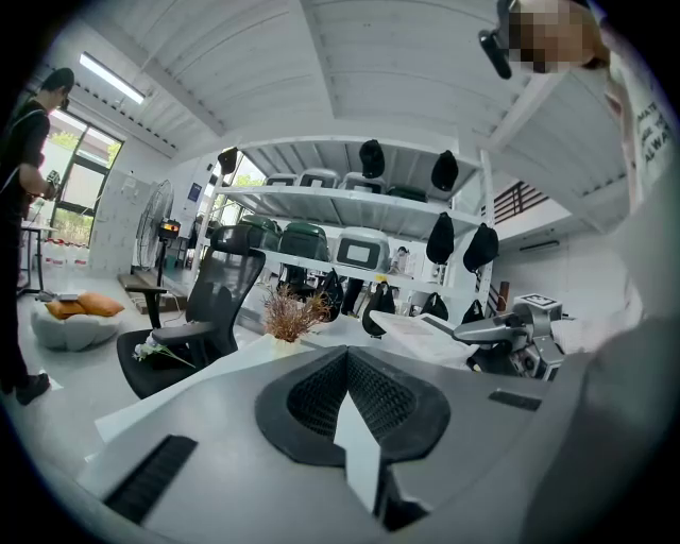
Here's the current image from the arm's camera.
1. Can you tell how far the spot at (464,254) is from the camera? Report lengths in cm.
about 72.2 centimetres
2. In this picture, how far from the camera is the spot at (317,327)? Report lengths in cm.
about 93.7 centimetres
3. How far off is the spot at (448,147) from whoever took this picture? Report lengths in cm.
about 134.0 centimetres
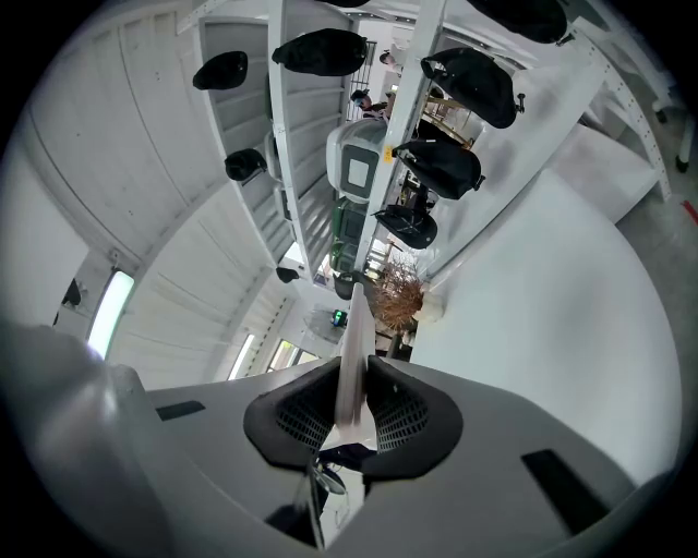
4. Can you tell how far the spot at (419,331) is from the camera? Report lengths in cm.
about 61.2 centimetres
5. In this picture, how far from the camera is the spot at (281,210)? Report lengths in cm.
about 105.2 centimetres
6. How far off is the spot at (225,318) from whoever took this picture? Report lengths in cm.
about 239.4 centimetres
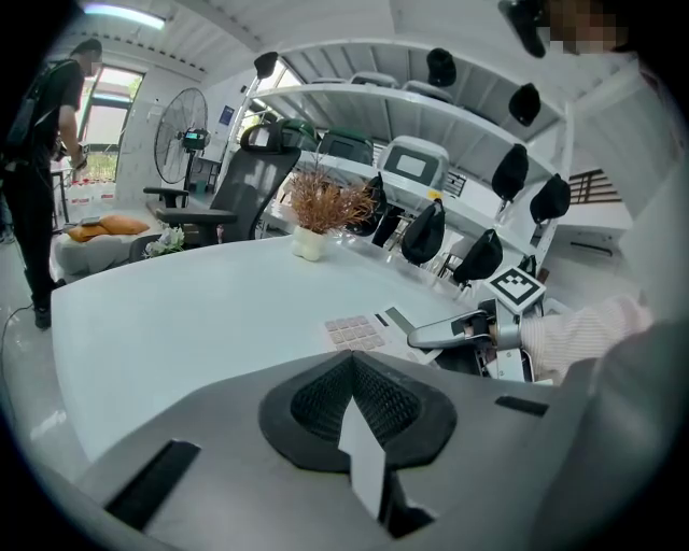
7. Can you tell how far the spot at (408,390) is from the camera? Report lengths in cm.
about 6.3 centimetres
8. In this picture, how far from the camera is the spot at (244,273)? Report lengths in cm.
about 26.8 centimetres
9. How far off is the spot at (476,272) from whoever took this picture? Report lengths in cm.
about 53.0 centimetres
